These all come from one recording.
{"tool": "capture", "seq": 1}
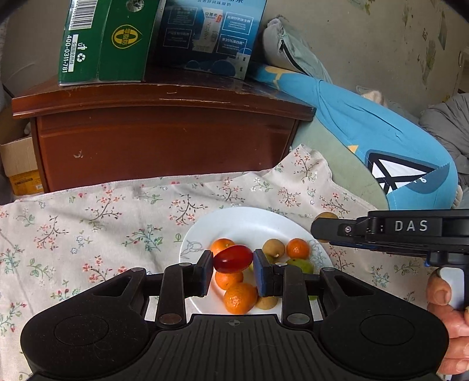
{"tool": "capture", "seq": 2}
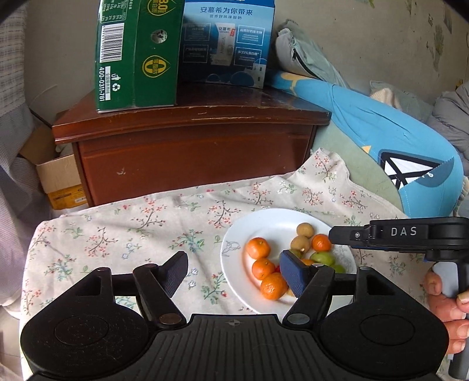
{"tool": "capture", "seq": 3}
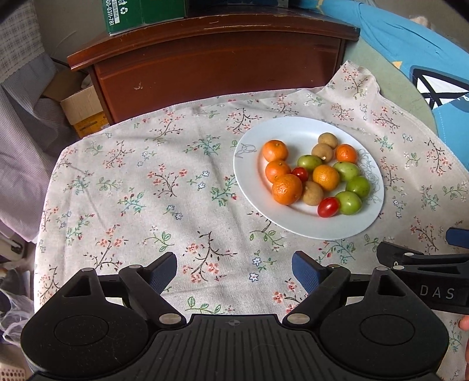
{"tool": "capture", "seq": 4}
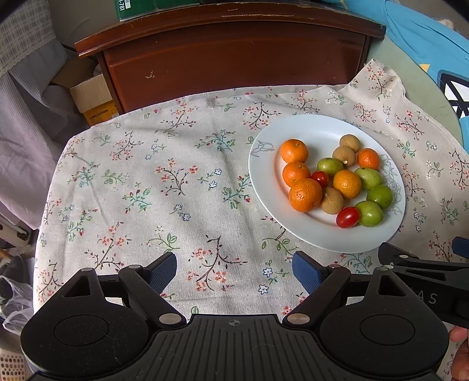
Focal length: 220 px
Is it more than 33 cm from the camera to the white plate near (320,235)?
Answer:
No.
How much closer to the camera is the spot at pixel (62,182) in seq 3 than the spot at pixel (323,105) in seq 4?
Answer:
5.7 cm.
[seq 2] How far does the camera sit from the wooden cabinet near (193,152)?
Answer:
34.3 cm.
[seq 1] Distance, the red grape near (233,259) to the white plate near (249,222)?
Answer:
17.2 cm.
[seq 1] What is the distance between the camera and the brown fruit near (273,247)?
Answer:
26.5 cm.
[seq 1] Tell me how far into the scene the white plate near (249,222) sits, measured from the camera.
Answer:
31.4 cm.
